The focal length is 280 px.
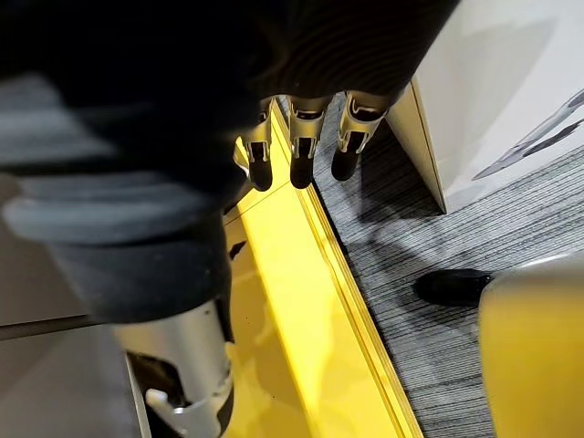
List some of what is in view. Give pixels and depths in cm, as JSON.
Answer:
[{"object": "grey ribbed floor", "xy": [402, 210], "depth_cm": 57.5}]

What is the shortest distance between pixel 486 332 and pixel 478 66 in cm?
15.1

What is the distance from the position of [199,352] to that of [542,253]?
0.60 m

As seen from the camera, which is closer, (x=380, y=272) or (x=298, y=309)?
(x=298, y=309)

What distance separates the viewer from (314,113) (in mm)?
122

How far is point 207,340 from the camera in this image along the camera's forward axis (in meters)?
0.07

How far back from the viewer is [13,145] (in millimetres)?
43

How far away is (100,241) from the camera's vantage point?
2.01 inches

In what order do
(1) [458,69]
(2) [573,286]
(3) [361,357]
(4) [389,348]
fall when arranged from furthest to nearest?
(4) [389,348], (3) [361,357], (1) [458,69], (2) [573,286]

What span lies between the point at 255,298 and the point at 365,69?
445 mm

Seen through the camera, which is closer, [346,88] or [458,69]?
[346,88]

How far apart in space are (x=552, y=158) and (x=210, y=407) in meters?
0.61

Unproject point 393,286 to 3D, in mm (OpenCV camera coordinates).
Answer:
(233, 120, 579)

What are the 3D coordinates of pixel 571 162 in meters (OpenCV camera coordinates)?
(0.470, -0.107, 0.439)

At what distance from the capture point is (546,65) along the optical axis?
190mm

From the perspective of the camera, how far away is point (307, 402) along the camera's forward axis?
41.7cm

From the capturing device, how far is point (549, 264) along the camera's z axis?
0.332 ft

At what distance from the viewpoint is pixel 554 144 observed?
37.8 centimetres
